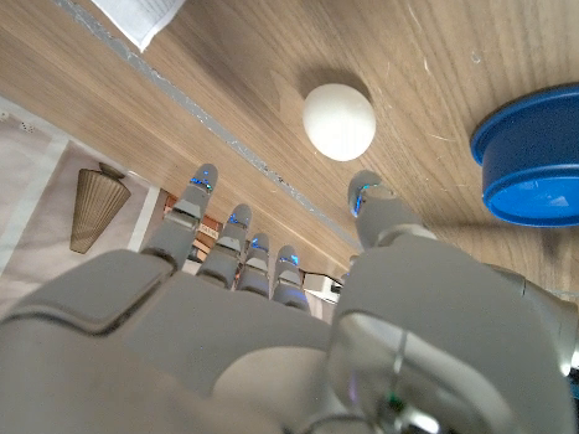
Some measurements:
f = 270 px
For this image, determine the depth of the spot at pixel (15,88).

about 294 mm

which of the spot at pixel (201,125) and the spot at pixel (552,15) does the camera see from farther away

the spot at pixel (201,125)

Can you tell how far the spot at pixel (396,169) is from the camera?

about 274 mm

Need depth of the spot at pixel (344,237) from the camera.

about 464 mm

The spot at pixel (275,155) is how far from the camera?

about 301 mm

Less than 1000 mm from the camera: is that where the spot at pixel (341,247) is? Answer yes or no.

yes

